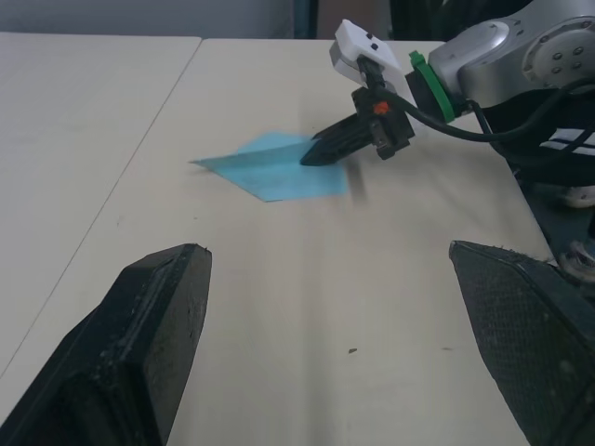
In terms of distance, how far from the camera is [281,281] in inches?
10.86

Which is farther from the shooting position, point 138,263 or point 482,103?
point 482,103

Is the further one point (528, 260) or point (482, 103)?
point (482, 103)

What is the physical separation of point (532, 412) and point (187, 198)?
31.6cm

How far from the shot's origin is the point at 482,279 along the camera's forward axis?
85 millimetres

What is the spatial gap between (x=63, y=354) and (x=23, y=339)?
0.25 metres

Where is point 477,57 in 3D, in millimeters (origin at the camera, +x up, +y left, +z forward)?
(126, -137, 276)

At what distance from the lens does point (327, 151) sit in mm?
351

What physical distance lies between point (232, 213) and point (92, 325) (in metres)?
0.27

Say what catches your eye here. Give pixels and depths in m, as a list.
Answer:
- airplane (273, 172): 0.362 m

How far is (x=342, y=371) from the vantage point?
0.23 meters

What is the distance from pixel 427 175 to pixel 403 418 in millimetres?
223

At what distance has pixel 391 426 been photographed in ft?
0.68

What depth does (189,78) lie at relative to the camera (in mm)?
512

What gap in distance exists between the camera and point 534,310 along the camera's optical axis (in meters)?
0.07

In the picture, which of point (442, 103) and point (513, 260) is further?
point (442, 103)

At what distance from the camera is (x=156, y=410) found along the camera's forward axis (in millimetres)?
61

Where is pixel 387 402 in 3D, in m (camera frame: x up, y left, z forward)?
(-0.108, -0.053, 0.217)
